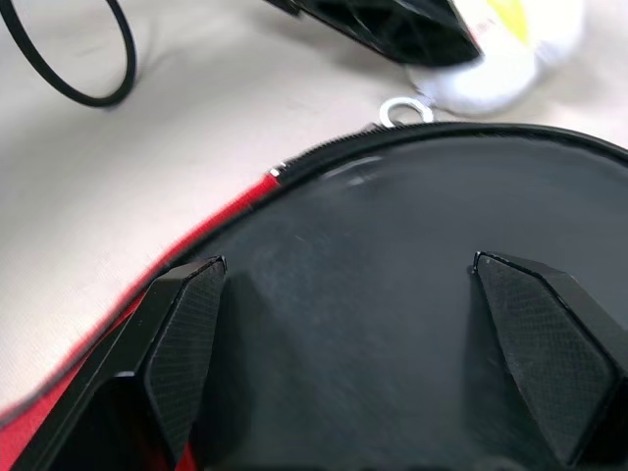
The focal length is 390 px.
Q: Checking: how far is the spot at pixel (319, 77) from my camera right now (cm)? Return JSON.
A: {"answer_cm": 16.9}
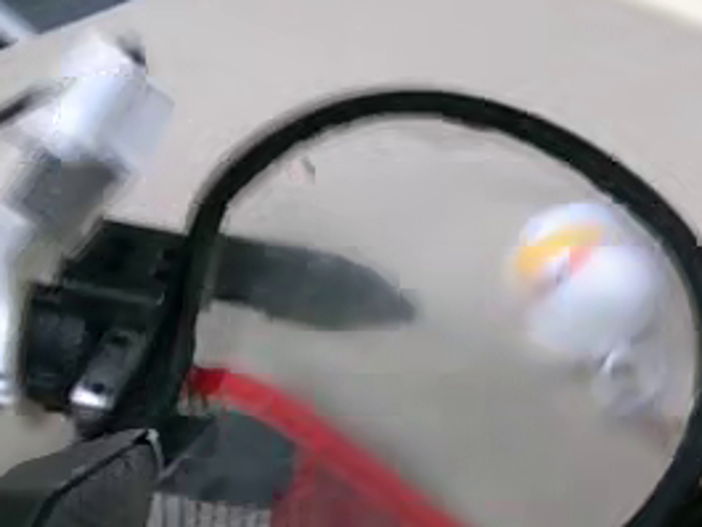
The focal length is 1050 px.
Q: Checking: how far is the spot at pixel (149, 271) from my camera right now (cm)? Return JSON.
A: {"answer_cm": 33.0}
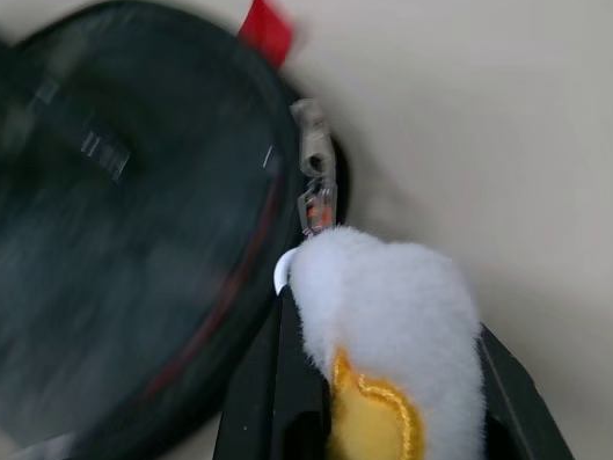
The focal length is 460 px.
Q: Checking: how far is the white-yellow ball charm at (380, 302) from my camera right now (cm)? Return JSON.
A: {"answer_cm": 7.0}
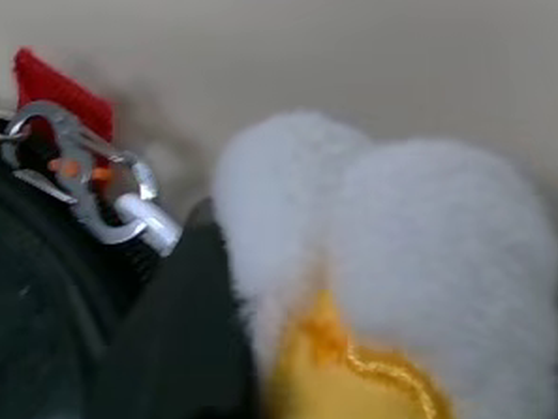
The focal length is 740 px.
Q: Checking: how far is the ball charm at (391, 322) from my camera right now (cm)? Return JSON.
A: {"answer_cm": 6.4}
